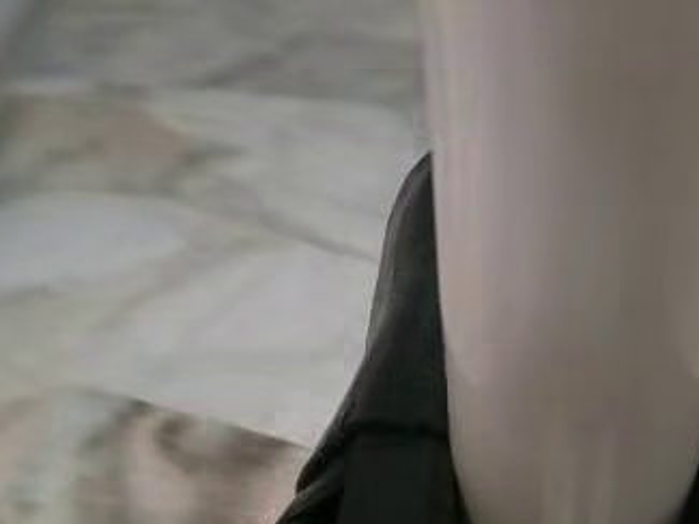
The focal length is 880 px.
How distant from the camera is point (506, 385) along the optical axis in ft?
0.199

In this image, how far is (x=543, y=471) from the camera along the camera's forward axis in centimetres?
6.3

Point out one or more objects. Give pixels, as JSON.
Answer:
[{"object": "cream broom handle", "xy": [603, 222]}]

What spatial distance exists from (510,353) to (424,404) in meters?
0.017

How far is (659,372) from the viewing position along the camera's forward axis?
0.058m

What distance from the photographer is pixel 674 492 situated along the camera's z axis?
0.066m

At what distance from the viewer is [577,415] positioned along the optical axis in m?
0.059

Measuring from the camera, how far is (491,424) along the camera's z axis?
0.063m

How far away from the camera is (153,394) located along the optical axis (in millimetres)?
1090

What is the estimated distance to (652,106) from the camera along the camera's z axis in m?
0.060

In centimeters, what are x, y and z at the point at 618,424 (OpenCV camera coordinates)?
(1.9, 1.1, 6.0)

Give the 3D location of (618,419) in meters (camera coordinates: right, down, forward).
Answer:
(0.019, 0.011, 0.059)

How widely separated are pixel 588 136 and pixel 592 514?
29 millimetres

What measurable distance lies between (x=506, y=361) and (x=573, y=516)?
0.62 inches
